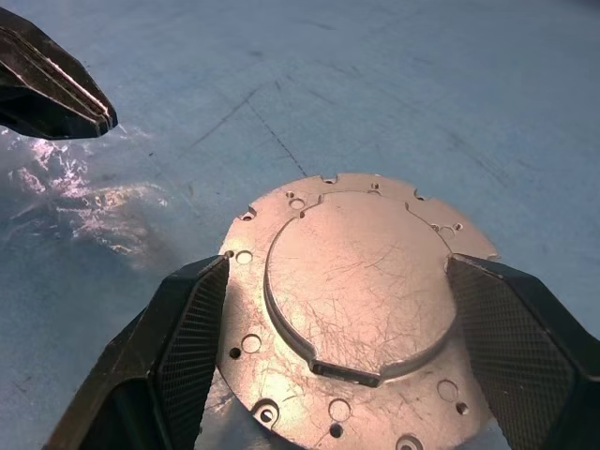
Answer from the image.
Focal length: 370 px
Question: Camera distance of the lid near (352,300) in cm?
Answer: ~9.5 centimeters

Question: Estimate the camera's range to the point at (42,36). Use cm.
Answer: ~10.8 centimeters

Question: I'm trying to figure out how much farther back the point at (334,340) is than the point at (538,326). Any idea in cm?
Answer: ~2.2 centimeters

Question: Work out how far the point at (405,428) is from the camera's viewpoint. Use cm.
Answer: ~8.1 centimeters

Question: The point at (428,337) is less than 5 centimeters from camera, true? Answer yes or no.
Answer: no

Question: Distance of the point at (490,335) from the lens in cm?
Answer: ~8.1 centimeters

